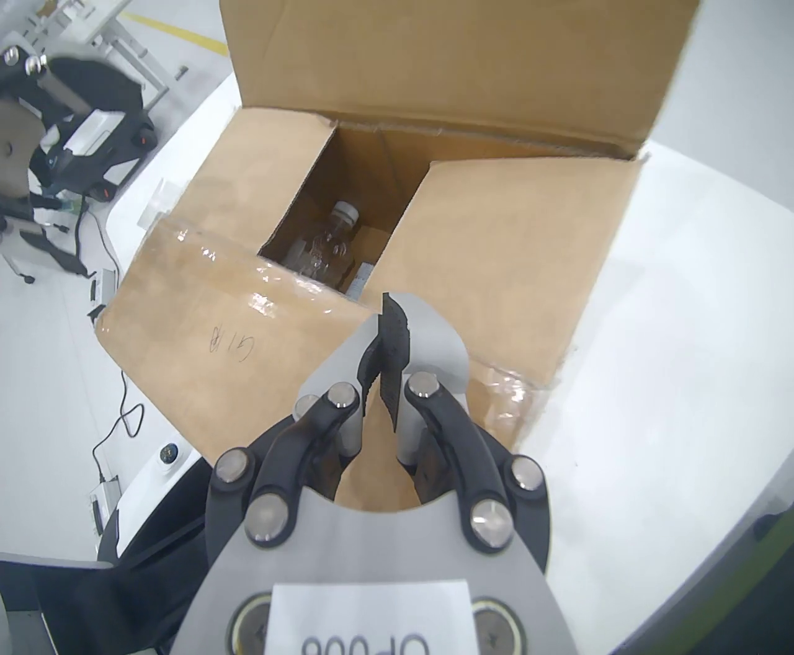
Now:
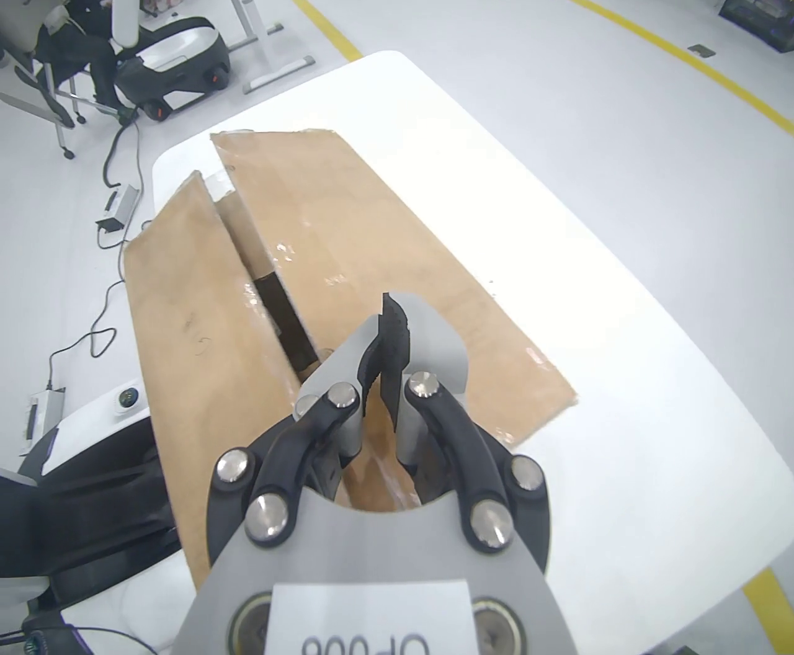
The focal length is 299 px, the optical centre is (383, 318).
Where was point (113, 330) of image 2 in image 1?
[140, 405]
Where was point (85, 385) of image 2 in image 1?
[133, 464]
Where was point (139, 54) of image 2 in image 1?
[66, 147]
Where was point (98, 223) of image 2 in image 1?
[90, 315]
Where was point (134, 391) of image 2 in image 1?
[172, 445]
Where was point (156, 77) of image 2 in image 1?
[89, 161]
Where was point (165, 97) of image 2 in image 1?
[105, 176]
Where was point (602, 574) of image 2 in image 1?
[684, 421]
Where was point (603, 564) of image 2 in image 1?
[681, 409]
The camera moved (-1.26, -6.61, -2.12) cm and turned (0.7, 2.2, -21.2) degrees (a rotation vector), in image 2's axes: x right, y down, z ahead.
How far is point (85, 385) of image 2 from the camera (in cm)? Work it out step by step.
Match in image 1: (133, 464)
Lens distortion: too large to triangulate
Depth ~ 115.7 cm
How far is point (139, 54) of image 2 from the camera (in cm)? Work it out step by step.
Match in image 1: (66, 147)
Lens distortion: too large to triangulate
Depth ~ 157.7 cm
